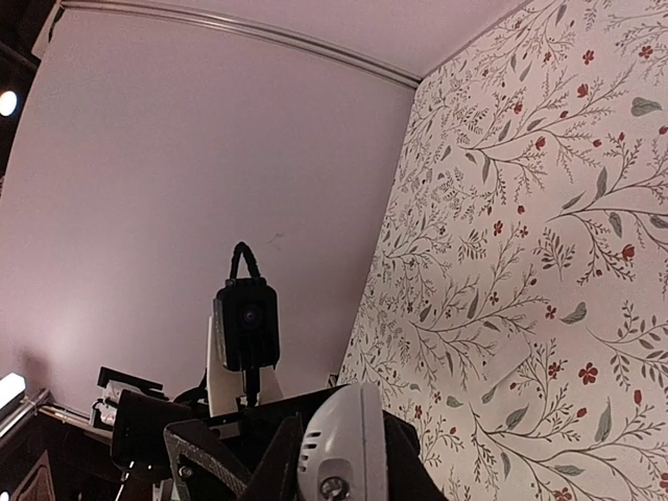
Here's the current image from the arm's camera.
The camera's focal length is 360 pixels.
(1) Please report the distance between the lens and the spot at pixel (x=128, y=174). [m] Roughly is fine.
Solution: about 0.68 m
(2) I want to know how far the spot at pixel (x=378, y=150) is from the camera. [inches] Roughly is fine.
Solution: about 31 in
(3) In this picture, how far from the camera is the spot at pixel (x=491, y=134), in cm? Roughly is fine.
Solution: about 42 cm
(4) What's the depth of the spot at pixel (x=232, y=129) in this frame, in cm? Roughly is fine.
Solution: about 72 cm
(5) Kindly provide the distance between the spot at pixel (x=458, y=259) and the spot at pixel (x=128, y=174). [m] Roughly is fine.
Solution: about 0.68 m
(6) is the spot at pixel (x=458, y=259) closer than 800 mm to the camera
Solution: yes
